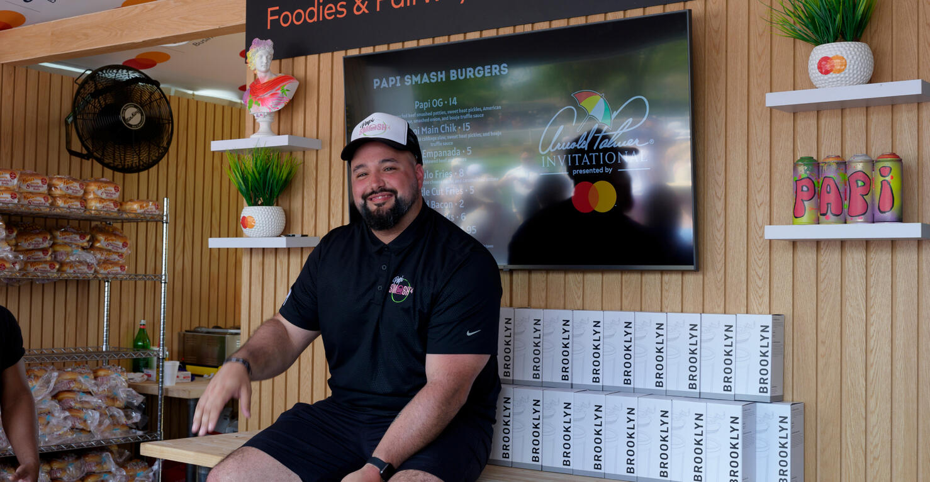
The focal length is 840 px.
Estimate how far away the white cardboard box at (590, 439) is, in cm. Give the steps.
Opposite edges: (589, 390), (587, 475)
Real size ≈ 26.9 cm
Apparent size = √((589 - 587)² + (475 - 390)²) = 85 px
Distance = focal length × real size / apparent size = 840 × 26.9 / 85 = 265.8 cm
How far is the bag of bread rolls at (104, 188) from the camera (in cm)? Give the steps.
Opposite edges: (84, 187), (120, 189)
Real size ≈ 19.0 cm
Apparent size = √((120 - 84)² + (189 - 187)²) = 36 px
Distance = focal length × real size / apparent size = 840 × 19.0 / 36 = 443.3 cm
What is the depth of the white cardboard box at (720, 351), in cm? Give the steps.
Opposite edges: (717, 313), (717, 399)
Real size ≈ 25.8 cm
Apparent size = 399 - 313 = 86 px
Distance = focal length × real size / apparent size = 840 × 25.8 / 86 = 252.0 cm
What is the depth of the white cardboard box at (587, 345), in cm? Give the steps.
Opposite edges: (588, 310), (587, 388)
Real size ≈ 25.3 cm
Apparent size = √((588 - 587)² + (388 - 310)²) = 78 px
Distance = focal length × real size / apparent size = 840 × 25.3 / 78 = 272.5 cm
